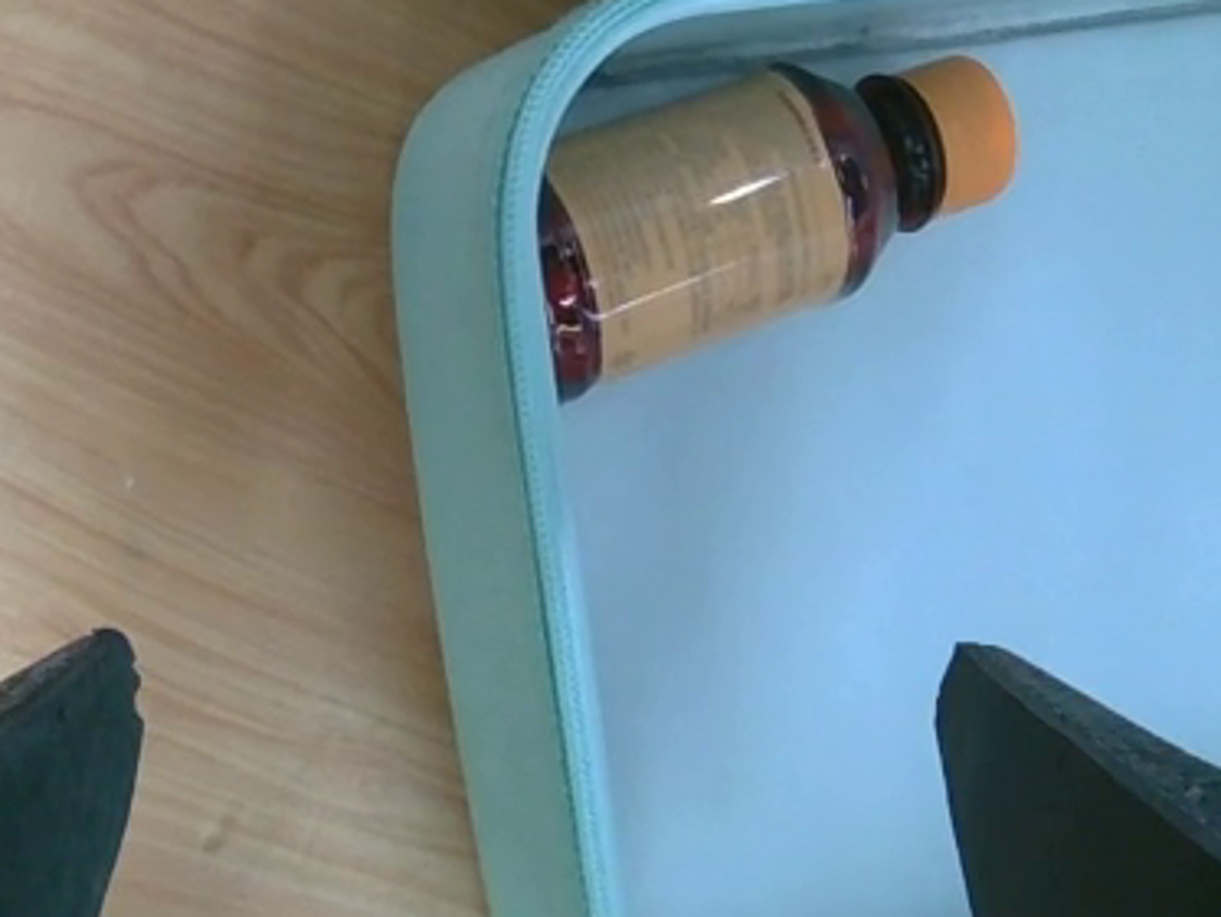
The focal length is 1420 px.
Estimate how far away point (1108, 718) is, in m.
0.121
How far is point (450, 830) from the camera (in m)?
0.296
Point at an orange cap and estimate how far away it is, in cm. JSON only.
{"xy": [954, 83], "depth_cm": 25.7}
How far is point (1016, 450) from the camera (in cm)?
31.0
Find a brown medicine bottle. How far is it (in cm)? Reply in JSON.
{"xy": [731, 201], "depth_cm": 23.6}
